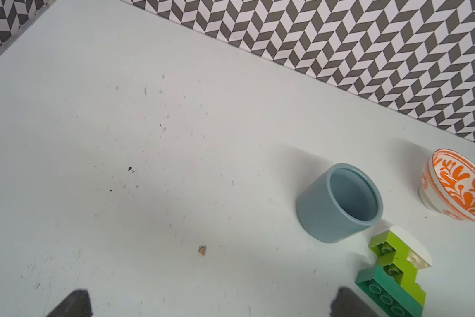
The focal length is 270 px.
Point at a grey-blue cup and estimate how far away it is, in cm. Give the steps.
Location: (334, 218)
Edge pixels: (308, 232), (371, 180)
Size in pixels = √((371 − 308)² + (232 − 180)²) = 82 px
Actual size ≈ 10.0 cm
Distance = focal length × actual size / size in pixels = 270 × 10.0 / 82 = 32.9 cm
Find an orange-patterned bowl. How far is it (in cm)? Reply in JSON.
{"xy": [472, 194], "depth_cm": 45.0}
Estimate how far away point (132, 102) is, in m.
0.412
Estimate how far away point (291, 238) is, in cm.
36.0
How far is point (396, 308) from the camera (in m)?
0.319
